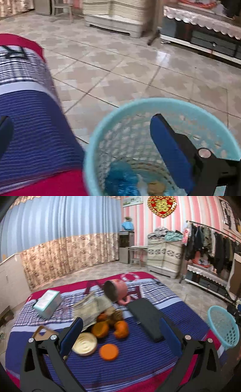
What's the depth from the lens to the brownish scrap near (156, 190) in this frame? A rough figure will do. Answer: The brownish scrap near (156, 190) sits about 0.40 meters away.
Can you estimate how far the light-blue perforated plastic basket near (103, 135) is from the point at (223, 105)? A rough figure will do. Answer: approx 1.15 meters
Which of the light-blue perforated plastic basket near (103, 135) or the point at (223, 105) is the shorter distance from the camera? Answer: The light-blue perforated plastic basket near (103, 135), by the look of it.
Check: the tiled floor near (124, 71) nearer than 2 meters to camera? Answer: yes
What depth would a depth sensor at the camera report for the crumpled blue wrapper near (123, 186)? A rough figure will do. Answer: It's about 0.32 meters away.
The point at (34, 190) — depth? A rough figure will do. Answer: About 0.17 meters.
